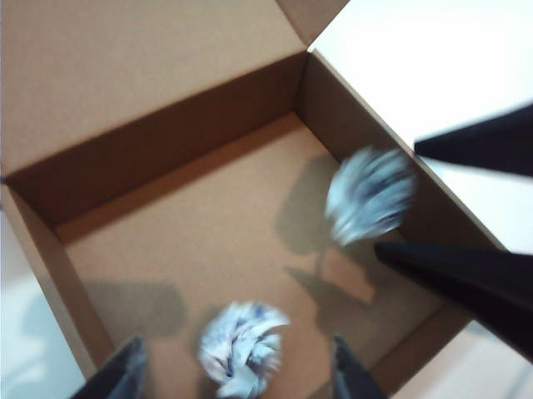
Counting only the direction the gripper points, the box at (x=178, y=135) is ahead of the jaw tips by 16.9 centimetres.
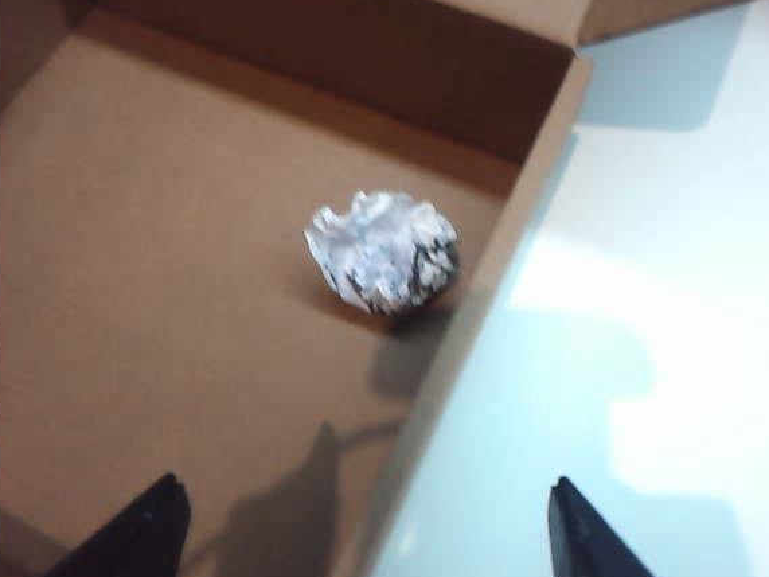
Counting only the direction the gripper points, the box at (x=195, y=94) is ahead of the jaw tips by 16.8 centimetres.
